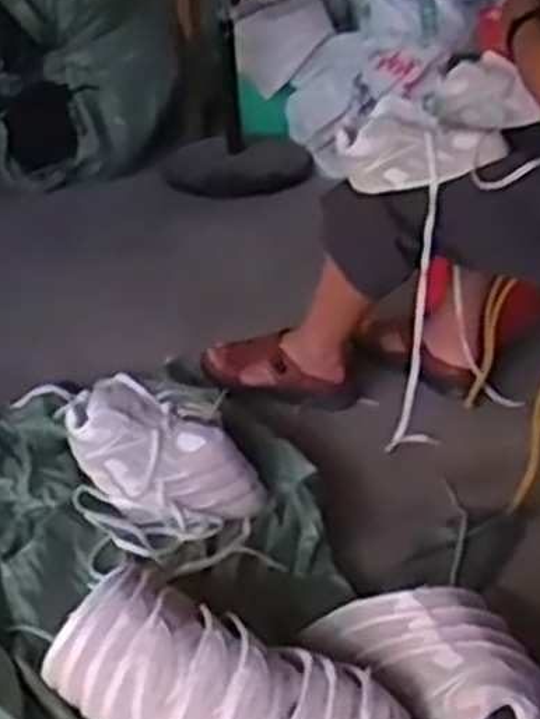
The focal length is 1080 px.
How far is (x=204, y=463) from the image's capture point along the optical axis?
157.6cm

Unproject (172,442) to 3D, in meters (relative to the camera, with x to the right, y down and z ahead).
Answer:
(-0.142, 0.122, 1.579)

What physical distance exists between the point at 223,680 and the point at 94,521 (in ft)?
1.756

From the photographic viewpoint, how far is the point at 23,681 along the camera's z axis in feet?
3.948

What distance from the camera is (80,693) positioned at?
116.3 cm

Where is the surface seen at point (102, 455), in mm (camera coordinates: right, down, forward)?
(-243, 140, 1567)

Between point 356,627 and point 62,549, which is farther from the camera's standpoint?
point 62,549

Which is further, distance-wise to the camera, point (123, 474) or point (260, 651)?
point (123, 474)

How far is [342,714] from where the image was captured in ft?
3.430

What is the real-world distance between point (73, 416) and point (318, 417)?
597mm

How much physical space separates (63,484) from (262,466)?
31.4 centimetres

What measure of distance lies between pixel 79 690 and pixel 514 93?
1.182m

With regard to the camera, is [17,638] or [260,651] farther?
[17,638]

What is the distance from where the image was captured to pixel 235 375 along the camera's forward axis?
1.974m

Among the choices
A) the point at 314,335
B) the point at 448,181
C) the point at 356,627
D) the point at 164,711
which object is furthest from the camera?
the point at 314,335

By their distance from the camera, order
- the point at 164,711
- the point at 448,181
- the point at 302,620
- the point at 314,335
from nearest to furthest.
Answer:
the point at 164,711 → the point at 302,620 → the point at 448,181 → the point at 314,335

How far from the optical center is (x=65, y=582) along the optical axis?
1.404m

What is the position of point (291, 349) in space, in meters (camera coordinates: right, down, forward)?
(0.039, -0.018, 1.945)

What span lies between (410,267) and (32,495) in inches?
26.77

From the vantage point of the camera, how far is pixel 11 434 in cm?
180.1

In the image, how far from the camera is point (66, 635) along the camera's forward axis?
3.919 feet

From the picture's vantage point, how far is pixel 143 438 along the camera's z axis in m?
1.570

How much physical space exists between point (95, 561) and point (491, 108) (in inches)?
36.89
